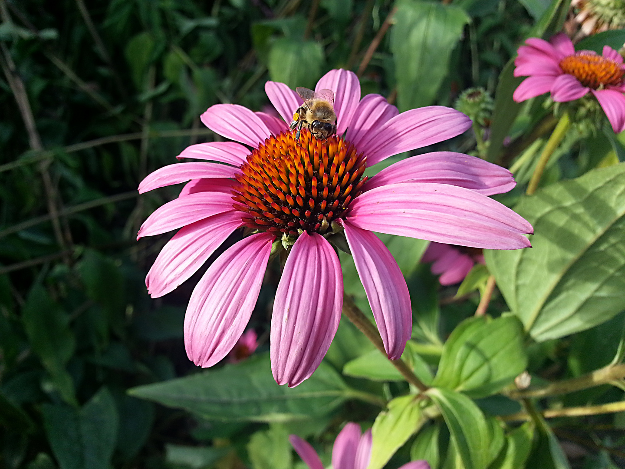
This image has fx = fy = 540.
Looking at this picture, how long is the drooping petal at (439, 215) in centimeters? 4.0
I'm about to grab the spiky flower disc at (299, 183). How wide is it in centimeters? 3.8
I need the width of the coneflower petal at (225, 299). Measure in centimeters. 1.4
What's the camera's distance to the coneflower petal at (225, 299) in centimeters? 12.4
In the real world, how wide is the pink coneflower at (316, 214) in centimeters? 9.3
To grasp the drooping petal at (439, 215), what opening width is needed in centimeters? 1.3
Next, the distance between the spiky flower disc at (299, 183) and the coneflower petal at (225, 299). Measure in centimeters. 4.2
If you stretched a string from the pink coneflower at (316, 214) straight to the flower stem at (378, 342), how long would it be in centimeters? 3.9
